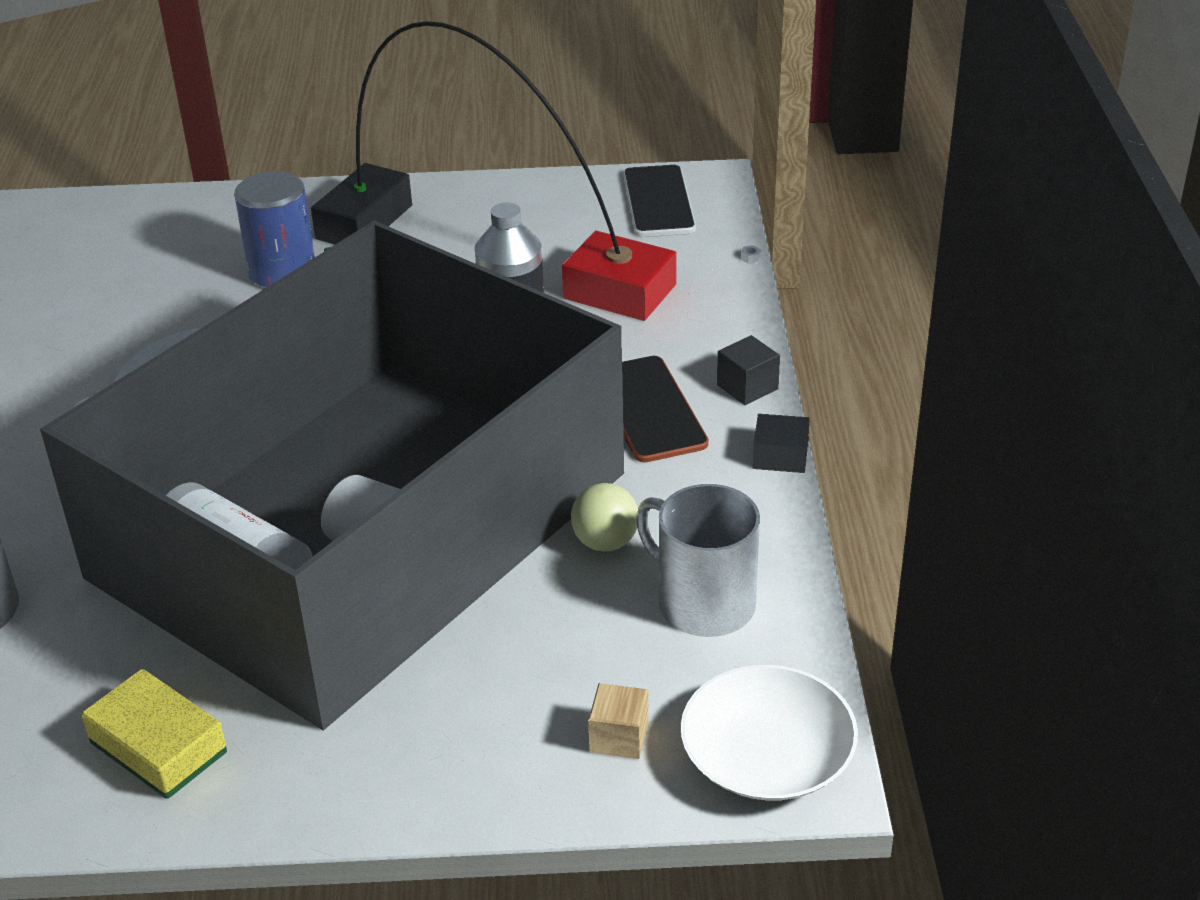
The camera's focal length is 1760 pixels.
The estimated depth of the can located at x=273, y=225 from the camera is 185 centimeters.
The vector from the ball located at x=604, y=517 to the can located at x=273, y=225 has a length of 56 centimeters.
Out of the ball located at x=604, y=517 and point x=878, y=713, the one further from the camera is point x=878, y=713.
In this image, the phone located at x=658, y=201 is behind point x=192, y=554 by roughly 62 centimeters.
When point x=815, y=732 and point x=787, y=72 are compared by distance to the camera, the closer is point x=815, y=732.
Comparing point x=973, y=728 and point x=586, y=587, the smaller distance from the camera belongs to point x=586, y=587.
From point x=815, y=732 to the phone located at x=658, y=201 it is 81 centimeters.
